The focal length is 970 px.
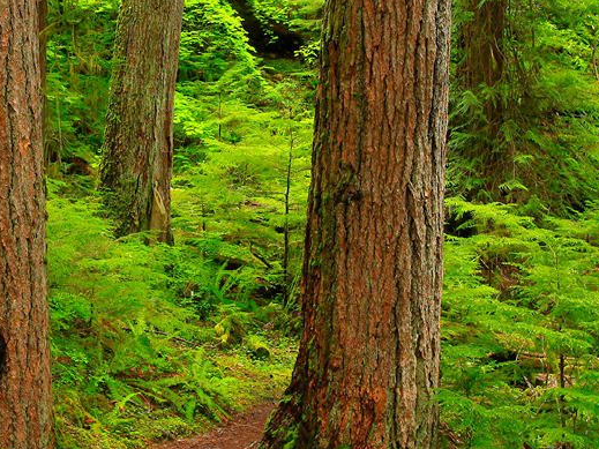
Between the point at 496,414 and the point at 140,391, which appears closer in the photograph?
the point at 496,414

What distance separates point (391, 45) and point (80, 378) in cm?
436

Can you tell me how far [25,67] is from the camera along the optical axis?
6324mm

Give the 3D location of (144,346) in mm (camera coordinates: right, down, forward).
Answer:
(-1579, 1233, 9806)

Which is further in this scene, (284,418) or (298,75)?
(298,75)

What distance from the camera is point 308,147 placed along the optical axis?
14.0m

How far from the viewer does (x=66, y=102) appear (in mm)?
15309

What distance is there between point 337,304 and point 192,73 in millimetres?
12465

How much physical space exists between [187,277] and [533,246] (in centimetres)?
491

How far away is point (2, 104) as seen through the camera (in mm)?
6210

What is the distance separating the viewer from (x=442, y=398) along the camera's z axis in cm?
680

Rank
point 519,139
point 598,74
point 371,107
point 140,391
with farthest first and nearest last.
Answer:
point 598,74, point 519,139, point 140,391, point 371,107

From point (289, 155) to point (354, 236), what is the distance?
23.3 feet

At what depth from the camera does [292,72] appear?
1771 cm

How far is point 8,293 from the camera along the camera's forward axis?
20.8 feet

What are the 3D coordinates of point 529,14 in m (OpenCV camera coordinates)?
(2.98, -2.77, 12.96)

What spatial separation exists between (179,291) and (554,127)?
5498 millimetres

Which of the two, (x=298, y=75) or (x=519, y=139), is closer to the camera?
(x=519, y=139)

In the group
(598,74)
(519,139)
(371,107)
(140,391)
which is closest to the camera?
(371,107)

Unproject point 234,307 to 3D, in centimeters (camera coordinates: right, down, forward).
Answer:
(-85, 106, 1256)

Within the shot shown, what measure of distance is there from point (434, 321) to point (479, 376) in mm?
1284

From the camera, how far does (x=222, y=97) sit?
1692 cm

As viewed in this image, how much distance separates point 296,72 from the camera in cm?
1762
